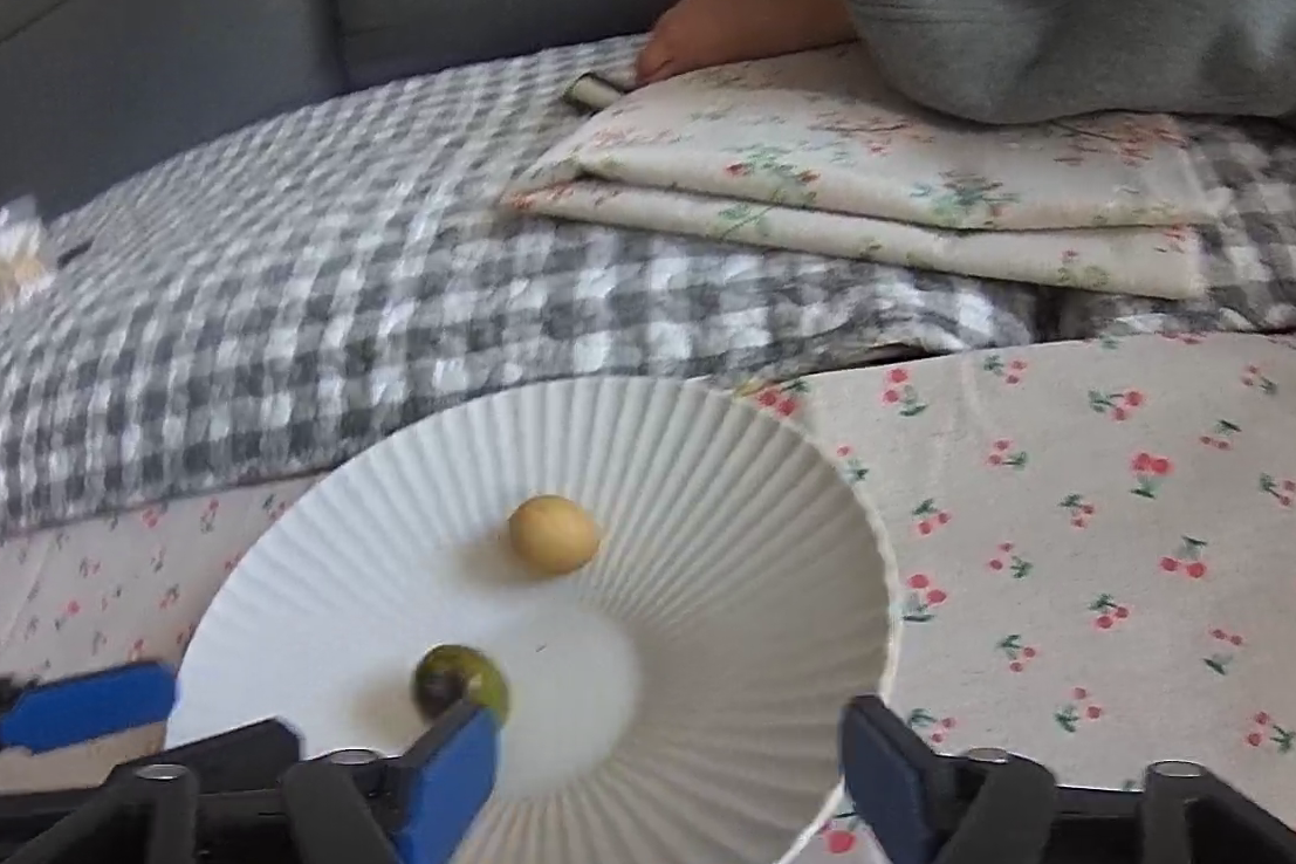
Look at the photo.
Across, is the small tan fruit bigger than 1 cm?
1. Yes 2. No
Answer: 1.
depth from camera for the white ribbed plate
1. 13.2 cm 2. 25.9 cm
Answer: 2.
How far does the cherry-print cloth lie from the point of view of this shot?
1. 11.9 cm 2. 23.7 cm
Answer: 2.
